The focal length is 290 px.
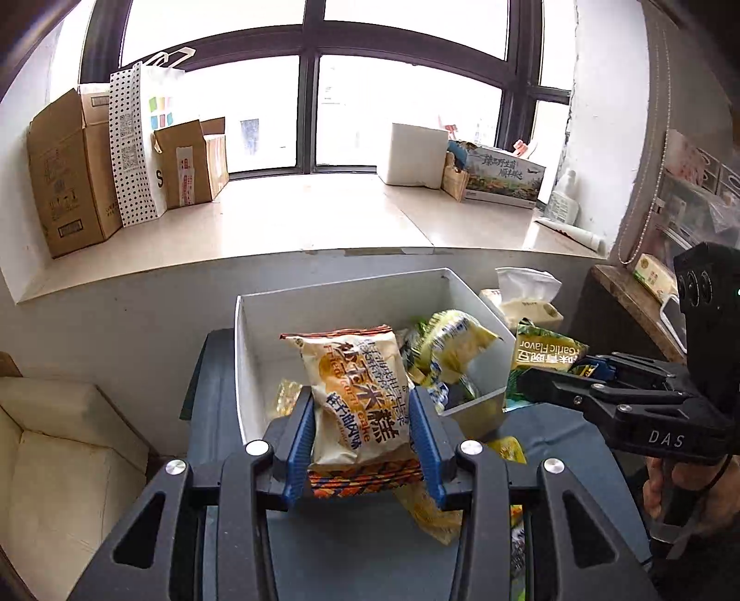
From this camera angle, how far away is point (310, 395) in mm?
113

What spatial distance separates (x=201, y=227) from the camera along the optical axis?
45.0 centimetres

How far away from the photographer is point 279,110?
66.2 cm

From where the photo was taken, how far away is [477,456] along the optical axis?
0.245 feet

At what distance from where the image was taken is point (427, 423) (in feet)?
0.315

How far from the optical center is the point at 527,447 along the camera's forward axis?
0.305m

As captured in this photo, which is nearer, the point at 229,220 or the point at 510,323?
the point at 510,323

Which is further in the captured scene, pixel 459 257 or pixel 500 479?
pixel 459 257

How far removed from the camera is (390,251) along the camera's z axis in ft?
1.370

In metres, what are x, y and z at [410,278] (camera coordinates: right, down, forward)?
(0.061, -0.057, 0.380)

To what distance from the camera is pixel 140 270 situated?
0.333 meters

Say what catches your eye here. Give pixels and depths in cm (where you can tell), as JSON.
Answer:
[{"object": "white bin", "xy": [250, 370]}, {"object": "green bag", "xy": [541, 356], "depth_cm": 14.7}]

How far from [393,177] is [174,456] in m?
1.096

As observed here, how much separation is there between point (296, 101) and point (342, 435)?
90.7 centimetres

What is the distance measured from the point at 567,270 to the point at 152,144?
99.5 centimetres

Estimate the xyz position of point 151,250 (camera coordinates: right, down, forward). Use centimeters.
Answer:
(-37.1, -12.1, 38.0)

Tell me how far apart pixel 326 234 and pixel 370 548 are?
0.430 metres

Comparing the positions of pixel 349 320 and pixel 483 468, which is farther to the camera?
pixel 349 320
